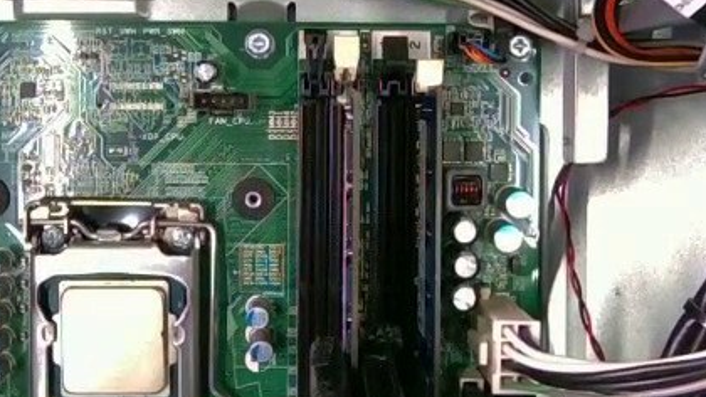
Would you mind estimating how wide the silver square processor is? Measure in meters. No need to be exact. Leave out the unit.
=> 0.03
